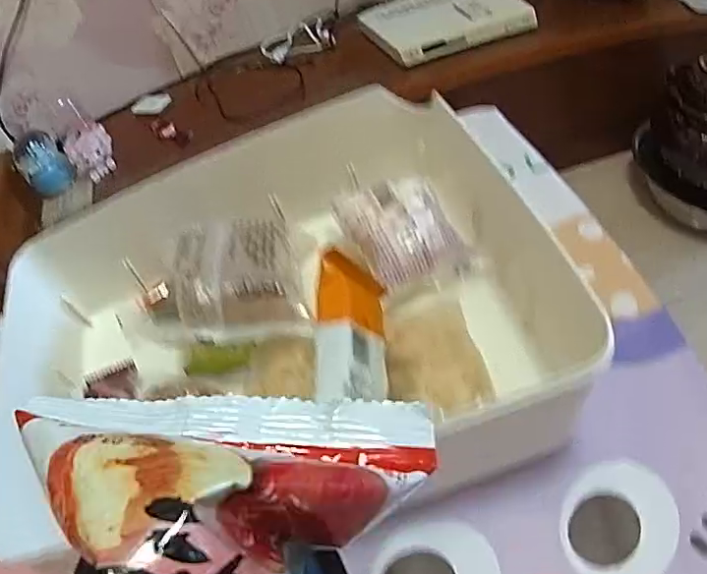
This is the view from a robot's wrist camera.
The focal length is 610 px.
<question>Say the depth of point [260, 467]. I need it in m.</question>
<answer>Approximately 0.093 m.</answer>
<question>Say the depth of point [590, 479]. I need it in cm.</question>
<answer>Approximately 27.8 cm.</answer>
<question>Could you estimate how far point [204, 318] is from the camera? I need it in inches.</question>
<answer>About 12.9 in from the camera.</answer>
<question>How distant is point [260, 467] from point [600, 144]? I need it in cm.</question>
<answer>Looks like 141.4 cm.</answer>
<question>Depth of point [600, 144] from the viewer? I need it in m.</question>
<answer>Somewhere near 1.314 m.</answer>
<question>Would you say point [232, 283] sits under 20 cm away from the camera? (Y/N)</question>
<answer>N.</answer>
